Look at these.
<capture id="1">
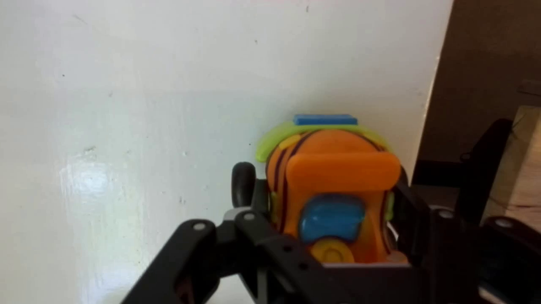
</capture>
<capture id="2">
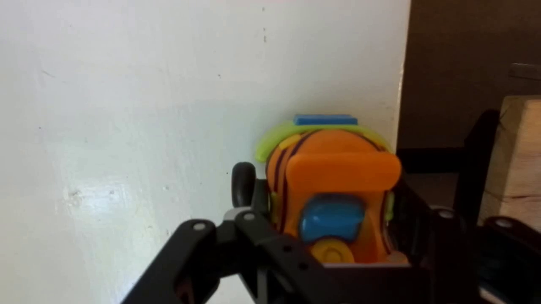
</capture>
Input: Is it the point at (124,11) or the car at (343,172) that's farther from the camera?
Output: From the camera's viewpoint, the farther of the point at (124,11) and the car at (343,172) is the point at (124,11).
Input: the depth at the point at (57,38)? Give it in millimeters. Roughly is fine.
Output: Looking through the camera, the point at (57,38) is about 168 millimetres away.
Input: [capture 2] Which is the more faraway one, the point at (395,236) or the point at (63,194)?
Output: Between the point at (395,236) and the point at (63,194), the more distant from the lens is the point at (63,194).
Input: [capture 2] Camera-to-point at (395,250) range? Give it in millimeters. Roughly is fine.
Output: The z-distance from the camera to the point at (395,250) is 149 millimetres.
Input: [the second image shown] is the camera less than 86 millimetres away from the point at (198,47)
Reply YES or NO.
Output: NO
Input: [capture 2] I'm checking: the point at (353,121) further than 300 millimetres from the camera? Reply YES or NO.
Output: NO
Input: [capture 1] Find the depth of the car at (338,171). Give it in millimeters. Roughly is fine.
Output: The distance between the lens and the car at (338,171) is 133 millimetres.
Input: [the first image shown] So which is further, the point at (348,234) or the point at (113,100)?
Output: Ranking the point at (348,234) and the point at (113,100) by depth, the farther comes out as the point at (113,100).
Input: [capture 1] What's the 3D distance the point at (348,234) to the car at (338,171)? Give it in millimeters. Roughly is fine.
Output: The point at (348,234) and the car at (338,171) sit about 34 millimetres from each other.
